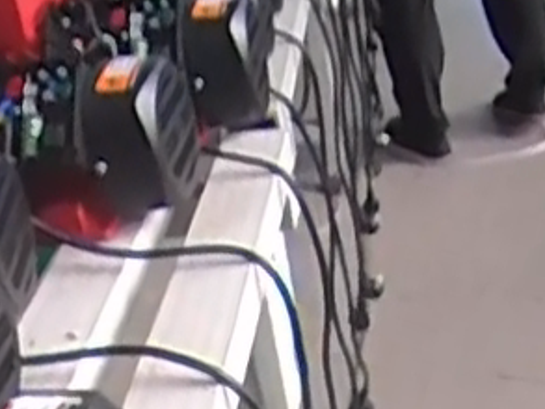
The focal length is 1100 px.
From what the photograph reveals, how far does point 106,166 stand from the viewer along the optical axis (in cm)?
85.8

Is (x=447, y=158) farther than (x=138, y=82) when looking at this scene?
Yes

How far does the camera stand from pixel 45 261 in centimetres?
84.9

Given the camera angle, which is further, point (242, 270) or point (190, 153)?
point (190, 153)

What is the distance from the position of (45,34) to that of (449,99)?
1.723m

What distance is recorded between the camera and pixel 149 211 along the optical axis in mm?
897

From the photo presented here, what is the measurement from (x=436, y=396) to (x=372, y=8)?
101.2 centimetres

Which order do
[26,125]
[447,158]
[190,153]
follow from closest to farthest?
[26,125] < [190,153] < [447,158]

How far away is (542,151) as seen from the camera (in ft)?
7.944

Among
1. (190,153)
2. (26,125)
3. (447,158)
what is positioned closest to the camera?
(26,125)

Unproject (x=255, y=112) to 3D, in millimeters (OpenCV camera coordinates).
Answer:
(-15, -84, 1012)

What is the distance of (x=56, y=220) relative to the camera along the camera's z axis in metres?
0.892

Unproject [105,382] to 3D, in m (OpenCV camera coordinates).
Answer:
(-0.111, 0.119, 0.742)

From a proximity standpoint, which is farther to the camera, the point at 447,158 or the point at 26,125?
the point at 447,158

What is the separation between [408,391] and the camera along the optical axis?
1768 mm

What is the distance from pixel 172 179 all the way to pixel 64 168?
0.083 meters

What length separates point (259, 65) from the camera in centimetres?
105.5

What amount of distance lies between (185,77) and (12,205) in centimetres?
21.9

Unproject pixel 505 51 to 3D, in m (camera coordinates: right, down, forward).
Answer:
(0.561, -0.371, 2.627)

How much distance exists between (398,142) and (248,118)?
1395mm

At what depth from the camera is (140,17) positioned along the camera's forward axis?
0.987m

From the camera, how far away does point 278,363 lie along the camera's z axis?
1.106 meters

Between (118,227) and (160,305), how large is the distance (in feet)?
0.255
